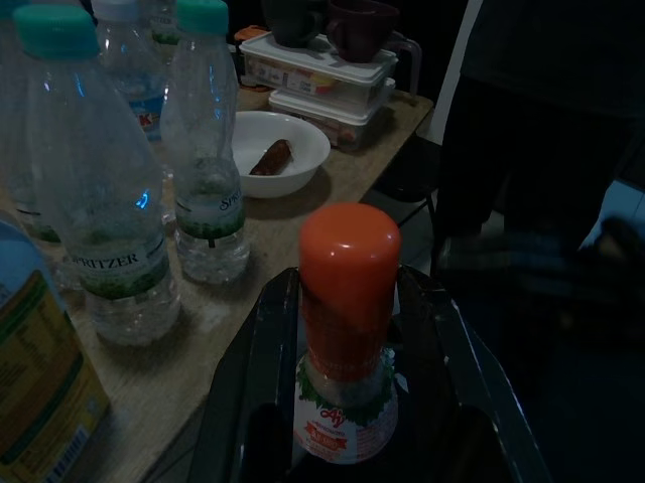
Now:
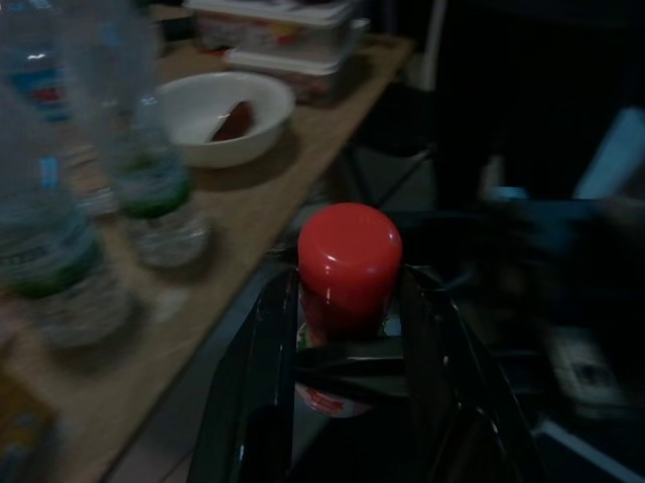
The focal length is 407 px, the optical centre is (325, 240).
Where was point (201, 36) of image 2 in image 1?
[245, 75]
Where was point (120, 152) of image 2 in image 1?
[202, 180]
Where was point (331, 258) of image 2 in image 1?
moved
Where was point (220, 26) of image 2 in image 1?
[266, 70]
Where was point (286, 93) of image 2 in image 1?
[324, 137]
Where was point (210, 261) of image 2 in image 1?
[248, 281]
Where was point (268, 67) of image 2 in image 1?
[306, 112]
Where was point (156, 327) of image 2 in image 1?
[200, 336]
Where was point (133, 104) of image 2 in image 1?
[221, 142]
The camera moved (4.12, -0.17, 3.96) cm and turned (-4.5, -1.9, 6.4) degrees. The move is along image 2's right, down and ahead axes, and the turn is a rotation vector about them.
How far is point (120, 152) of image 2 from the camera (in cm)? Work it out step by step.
Match in image 1: (202, 180)
Lens distortion: small
With the camera's turn undone = (202, 180) rotated by (4.5, 1.9, -6.4) degrees = (207, 161)
Shift in x = 207 - 120 = 87 px
Pixels from centre = 207 - 325 = -118 px
Depth = (focal length × move right - pixels from centre × move ahead) / shift = (407 × 4.12 - (-118) × 3.96) / 87 = (1676.84 - (-467.28)) / 87 = 2144.12 / 87 = 24.6 cm
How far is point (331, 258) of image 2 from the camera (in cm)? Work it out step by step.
Match in image 1: it moved, so can't triangulate
Depth ≈ 9.6 cm
